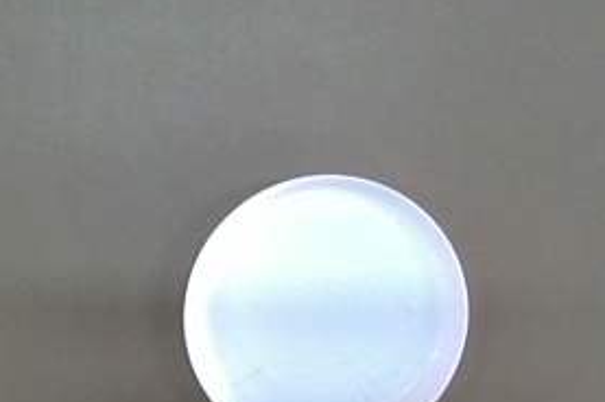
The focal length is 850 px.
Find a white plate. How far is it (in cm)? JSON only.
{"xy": [326, 306], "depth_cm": 55.8}
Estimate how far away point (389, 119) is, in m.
0.543
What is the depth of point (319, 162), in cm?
54.6
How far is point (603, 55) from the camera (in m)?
0.541
